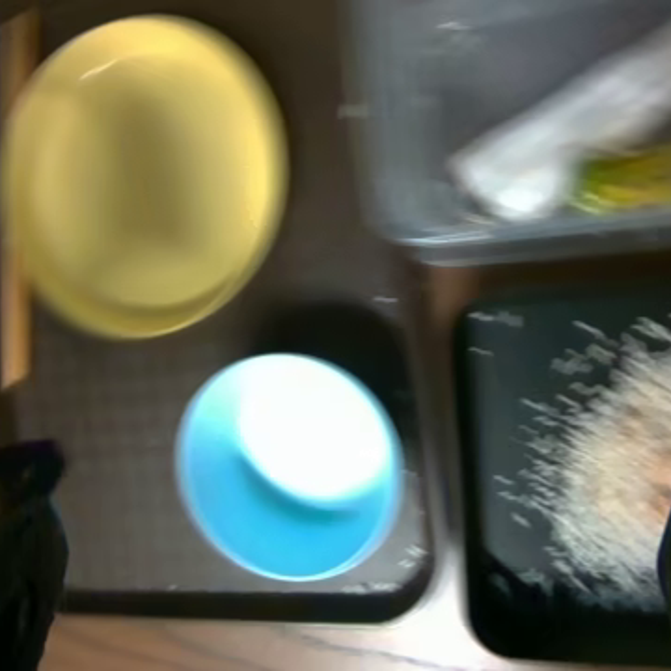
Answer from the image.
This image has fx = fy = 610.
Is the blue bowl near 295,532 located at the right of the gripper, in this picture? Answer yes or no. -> No
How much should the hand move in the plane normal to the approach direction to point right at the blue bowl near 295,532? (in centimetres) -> 3.5 to the left; 17.7 down
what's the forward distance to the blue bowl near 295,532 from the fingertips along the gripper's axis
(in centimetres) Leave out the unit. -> 19.6
